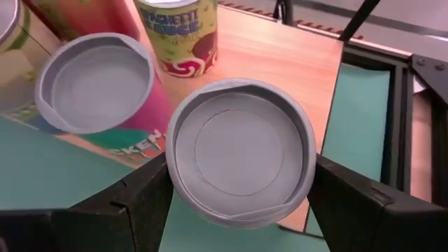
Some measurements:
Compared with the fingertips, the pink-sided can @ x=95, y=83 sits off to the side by 3 inches left.
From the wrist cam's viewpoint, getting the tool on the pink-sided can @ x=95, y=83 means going up.
